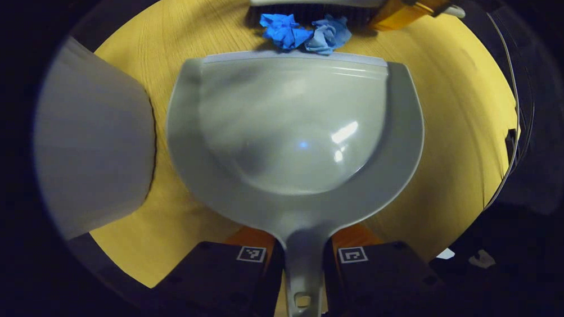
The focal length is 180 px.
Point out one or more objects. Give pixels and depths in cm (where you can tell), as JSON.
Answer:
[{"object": "trash", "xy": [305, 35]}, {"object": "dustpan", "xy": [294, 126], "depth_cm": 13.6}]

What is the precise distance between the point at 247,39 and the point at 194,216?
0.632 ft

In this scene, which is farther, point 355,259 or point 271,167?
point 271,167

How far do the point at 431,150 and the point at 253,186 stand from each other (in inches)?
7.01

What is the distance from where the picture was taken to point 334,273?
6.4cm

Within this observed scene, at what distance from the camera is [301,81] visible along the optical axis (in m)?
0.128

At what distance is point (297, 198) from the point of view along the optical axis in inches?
5.30

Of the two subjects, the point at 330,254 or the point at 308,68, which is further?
the point at 308,68

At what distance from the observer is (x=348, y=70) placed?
0.404ft

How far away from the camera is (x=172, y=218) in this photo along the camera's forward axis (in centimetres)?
15.2

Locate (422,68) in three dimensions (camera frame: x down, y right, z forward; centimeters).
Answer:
(-11.0, 15.2, 12.8)

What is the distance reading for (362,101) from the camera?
0.129 metres

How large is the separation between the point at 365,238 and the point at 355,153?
0.077 metres

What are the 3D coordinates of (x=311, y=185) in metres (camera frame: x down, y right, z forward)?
(0.024, 0.023, 0.139)

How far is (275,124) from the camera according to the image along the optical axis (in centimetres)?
13.6

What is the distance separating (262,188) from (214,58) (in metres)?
0.130

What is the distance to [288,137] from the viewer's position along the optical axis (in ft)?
0.449
